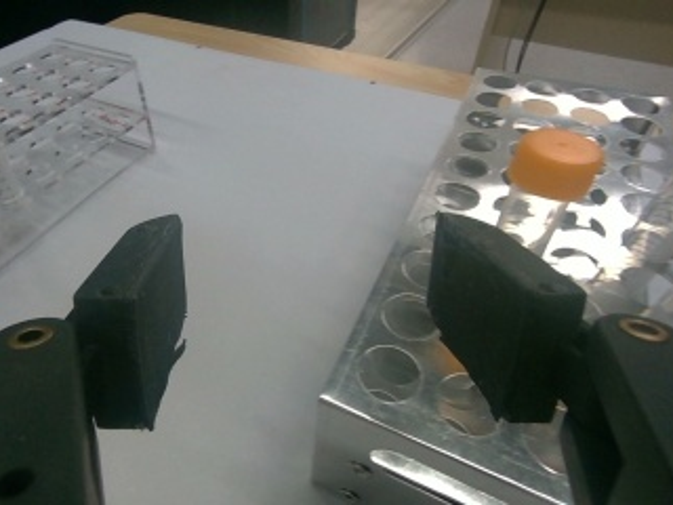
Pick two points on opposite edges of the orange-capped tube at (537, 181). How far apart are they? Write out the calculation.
Real span ≈ 1.8 cm
Edges: (510, 165), (571, 201)
Apparent span = √((571 − 510)² + (201 − 165)²) = 71 px
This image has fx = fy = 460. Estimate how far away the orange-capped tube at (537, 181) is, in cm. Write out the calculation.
Distance from the camera = focal length × real span ÷ apparent span = 460 × 1.8 ÷ 71 = 11.7 cm
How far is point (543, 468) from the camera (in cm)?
11.6
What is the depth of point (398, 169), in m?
0.329
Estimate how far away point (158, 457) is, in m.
0.195
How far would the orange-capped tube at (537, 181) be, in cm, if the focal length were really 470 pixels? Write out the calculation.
Distance from the camera = focal length × real span ÷ apparent span = 470 × 1.8 ÷ 71 = 11.9 cm
